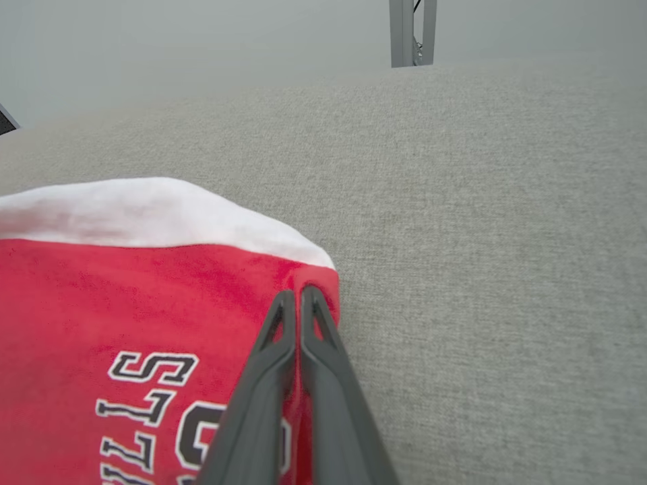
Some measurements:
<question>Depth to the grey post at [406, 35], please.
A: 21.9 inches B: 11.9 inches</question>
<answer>A</answer>
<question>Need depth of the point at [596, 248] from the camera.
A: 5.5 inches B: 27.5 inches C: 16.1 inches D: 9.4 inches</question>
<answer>A</answer>
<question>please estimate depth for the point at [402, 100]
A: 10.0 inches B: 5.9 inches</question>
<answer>A</answer>
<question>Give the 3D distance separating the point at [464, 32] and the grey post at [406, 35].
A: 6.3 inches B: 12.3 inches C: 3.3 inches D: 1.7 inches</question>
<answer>C</answer>
